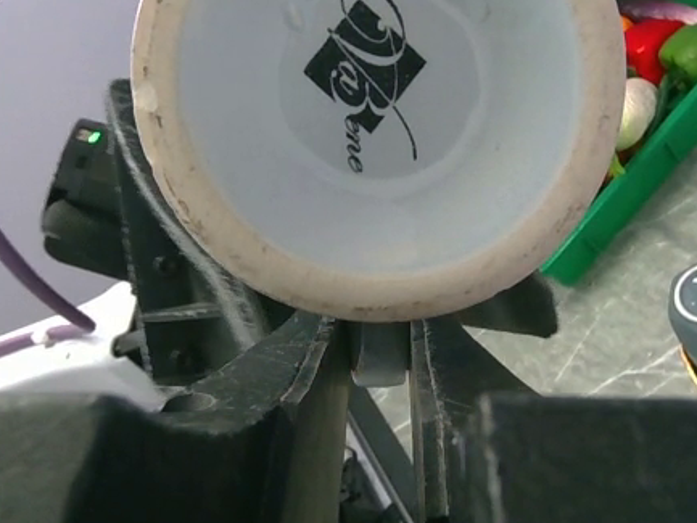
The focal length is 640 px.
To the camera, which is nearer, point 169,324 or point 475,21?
point 475,21

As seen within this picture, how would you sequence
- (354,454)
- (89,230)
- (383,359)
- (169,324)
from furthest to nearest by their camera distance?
(354,454), (89,230), (169,324), (383,359)

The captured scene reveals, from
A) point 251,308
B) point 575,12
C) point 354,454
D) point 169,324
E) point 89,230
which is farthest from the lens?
point 354,454

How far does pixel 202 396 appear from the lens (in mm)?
80

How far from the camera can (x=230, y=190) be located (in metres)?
0.088

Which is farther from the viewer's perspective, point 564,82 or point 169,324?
point 169,324

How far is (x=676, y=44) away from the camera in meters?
0.603

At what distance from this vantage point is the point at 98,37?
644 millimetres

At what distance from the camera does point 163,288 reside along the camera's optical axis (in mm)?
209

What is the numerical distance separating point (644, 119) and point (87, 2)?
557mm

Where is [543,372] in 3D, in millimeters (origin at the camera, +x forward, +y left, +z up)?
(621, -193, -109)

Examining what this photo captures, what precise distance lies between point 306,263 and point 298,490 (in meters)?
0.030

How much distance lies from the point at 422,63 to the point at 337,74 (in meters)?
0.012

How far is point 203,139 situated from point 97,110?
0.651 meters

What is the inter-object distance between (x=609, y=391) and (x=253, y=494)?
0.569 metres

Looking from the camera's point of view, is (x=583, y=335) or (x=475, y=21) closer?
(x=475, y=21)

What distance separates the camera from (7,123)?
25.72 inches

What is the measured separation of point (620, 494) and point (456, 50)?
2.72 inches

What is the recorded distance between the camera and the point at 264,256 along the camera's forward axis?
88 mm

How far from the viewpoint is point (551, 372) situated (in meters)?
0.614

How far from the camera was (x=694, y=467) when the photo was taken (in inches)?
1.22

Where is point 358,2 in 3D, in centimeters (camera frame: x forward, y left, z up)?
(8.5, -0.1, 3.6)

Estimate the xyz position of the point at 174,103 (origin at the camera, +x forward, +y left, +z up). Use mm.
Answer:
(84, 23, 21)
